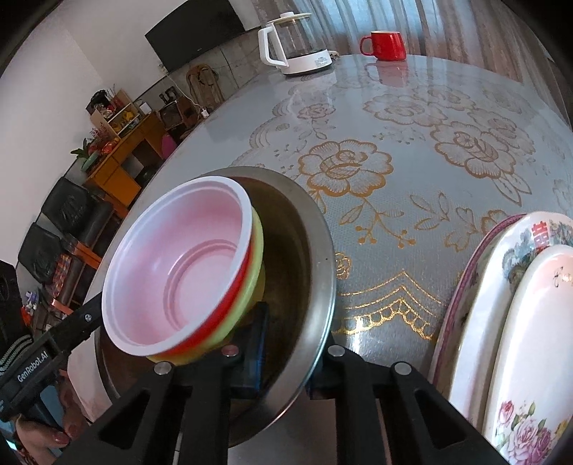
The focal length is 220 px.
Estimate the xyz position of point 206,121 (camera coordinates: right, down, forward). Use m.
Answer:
(-0.178, -0.301, 0.430)

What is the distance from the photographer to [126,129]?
206.4cm

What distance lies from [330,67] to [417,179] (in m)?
0.47

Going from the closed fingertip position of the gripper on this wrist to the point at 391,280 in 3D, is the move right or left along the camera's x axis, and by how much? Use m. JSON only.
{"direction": "right", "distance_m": 0.067}

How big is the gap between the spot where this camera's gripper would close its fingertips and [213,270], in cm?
5.9

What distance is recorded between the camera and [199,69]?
4.980ft

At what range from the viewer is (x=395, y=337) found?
10.6 centimetres

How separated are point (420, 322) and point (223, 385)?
4.29 inches

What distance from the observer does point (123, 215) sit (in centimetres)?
215.8

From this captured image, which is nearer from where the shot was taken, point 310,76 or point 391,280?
point 391,280

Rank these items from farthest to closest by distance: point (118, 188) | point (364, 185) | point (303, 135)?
point (118, 188)
point (303, 135)
point (364, 185)

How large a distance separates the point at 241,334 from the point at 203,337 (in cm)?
1.8

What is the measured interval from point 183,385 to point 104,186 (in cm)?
277.8

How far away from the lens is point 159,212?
0.485ft

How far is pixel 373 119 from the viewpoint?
0.22 m

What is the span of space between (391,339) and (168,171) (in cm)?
40.1

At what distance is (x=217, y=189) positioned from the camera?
131 mm

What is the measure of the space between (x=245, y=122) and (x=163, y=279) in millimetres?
300

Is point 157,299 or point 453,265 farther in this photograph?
point 157,299

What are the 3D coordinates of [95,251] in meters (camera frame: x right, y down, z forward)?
(-2.224, 0.030, 1.924)

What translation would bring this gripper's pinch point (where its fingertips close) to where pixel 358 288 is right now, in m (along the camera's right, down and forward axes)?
(0.046, -0.012, 0.000)

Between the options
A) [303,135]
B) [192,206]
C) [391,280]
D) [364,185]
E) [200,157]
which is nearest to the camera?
[391,280]

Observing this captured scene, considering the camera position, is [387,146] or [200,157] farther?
[200,157]

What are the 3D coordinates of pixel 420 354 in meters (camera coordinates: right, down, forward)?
(0.078, 0.059, 0.095)

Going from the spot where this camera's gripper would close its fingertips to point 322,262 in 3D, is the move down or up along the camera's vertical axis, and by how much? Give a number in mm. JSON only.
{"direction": "up", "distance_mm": 31}

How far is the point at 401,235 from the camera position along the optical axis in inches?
5.37

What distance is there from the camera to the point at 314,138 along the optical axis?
0.23 m
